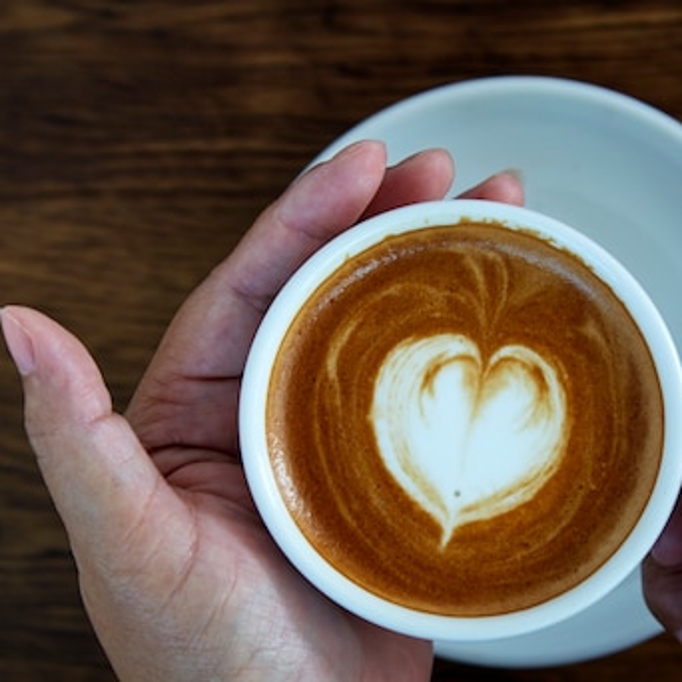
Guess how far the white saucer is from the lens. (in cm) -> 43.1 cm
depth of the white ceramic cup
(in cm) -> 36.8 cm
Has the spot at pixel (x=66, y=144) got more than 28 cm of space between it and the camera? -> Yes
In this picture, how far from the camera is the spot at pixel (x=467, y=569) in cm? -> 37.8 cm
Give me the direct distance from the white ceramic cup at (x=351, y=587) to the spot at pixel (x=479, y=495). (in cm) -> 3.6 cm
